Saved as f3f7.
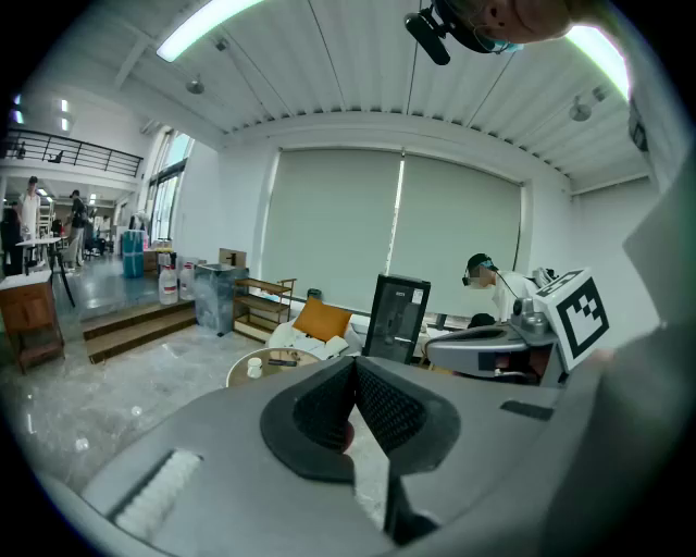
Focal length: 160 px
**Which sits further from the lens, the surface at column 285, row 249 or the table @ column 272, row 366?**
surface at column 285, row 249

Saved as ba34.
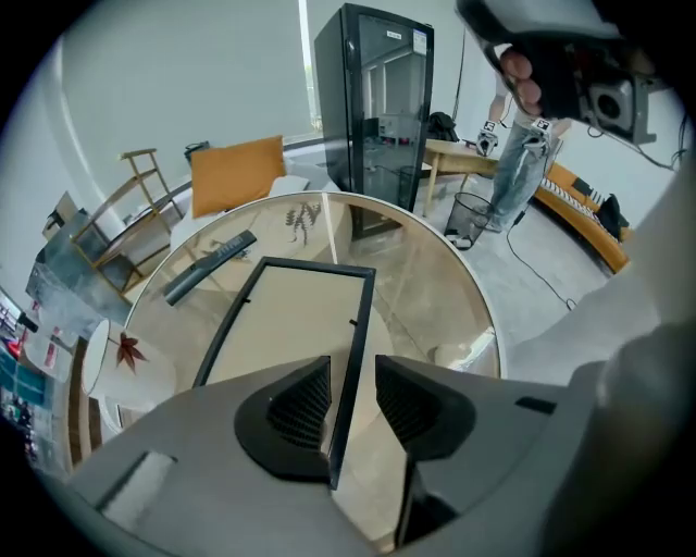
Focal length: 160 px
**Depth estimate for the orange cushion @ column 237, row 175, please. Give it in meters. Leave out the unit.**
0.69

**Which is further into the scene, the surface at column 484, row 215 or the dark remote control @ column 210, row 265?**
surface at column 484, row 215

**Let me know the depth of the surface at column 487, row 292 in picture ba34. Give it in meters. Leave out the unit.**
0.66

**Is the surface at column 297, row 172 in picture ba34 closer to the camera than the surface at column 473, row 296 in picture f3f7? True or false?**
True.

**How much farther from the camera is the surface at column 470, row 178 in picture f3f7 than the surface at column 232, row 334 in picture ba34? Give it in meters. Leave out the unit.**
1.45

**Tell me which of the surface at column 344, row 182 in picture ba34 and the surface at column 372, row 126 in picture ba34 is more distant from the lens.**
surface at column 344, row 182 in picture ba34

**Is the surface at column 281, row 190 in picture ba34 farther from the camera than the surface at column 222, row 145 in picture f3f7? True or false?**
False.

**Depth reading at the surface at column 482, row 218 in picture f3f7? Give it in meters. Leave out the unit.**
1.64

